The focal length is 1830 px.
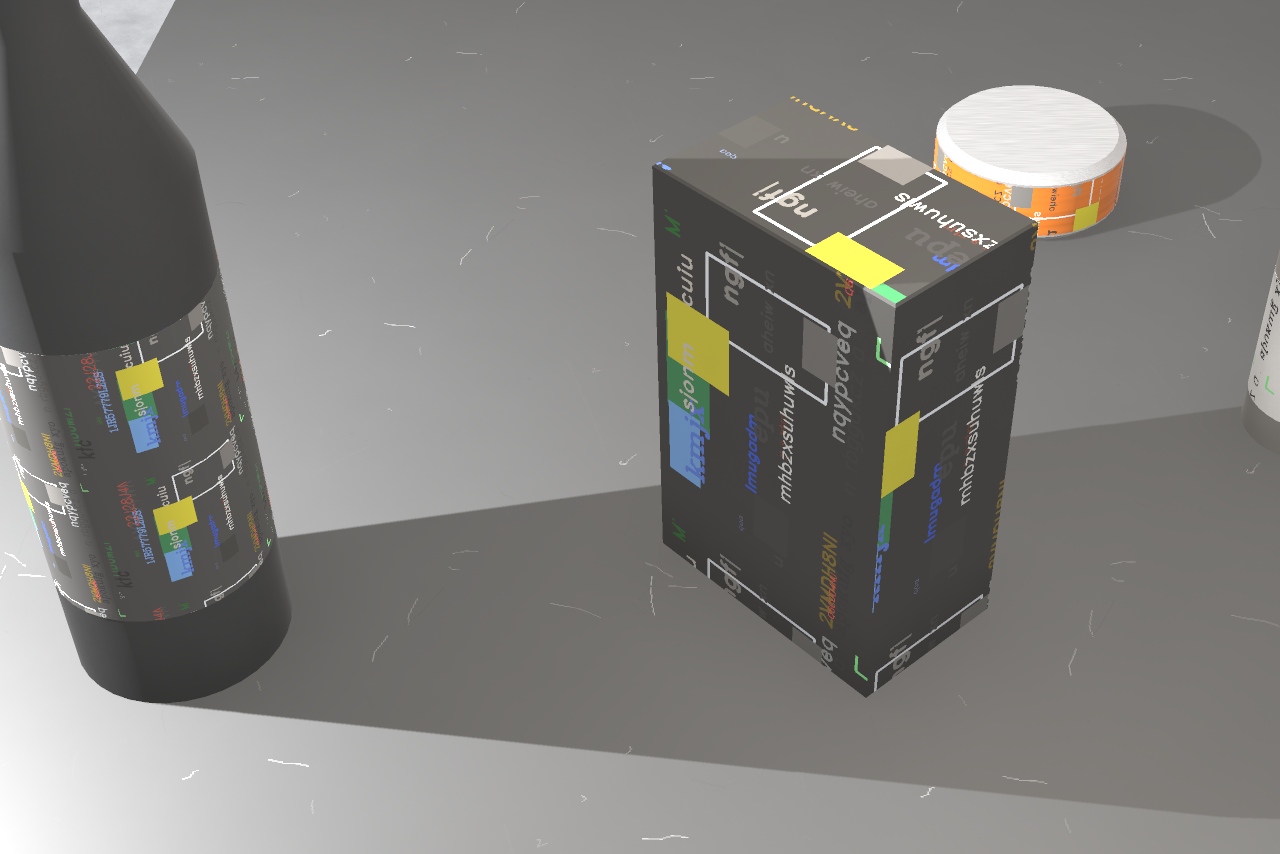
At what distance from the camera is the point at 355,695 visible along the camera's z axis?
24.59 inches

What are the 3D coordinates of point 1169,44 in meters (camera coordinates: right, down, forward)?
(0.276, -0.200, 0.955)

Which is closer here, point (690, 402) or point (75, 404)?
point (75, 404)

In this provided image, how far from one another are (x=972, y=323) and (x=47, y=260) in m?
0.27

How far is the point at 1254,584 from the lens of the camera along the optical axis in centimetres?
65.3

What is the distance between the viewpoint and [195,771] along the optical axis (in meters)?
0.60

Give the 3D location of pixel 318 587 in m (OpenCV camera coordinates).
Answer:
(-0.117, 0.058, 0.665)

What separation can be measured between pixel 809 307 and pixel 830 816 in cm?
16.4

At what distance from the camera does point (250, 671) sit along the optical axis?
63.2 cm

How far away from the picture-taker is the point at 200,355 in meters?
0.55

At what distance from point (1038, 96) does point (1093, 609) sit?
0.30 metres

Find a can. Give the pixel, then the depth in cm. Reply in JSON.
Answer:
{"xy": [1036, 154], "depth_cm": 81.1}

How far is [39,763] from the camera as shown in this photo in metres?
0.61

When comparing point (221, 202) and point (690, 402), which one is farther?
point (221, 202)

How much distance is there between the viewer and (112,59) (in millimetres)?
510

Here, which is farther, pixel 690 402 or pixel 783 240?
pixel 690 402

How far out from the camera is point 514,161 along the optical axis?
2.905 feet

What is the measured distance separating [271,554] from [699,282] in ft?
0.58
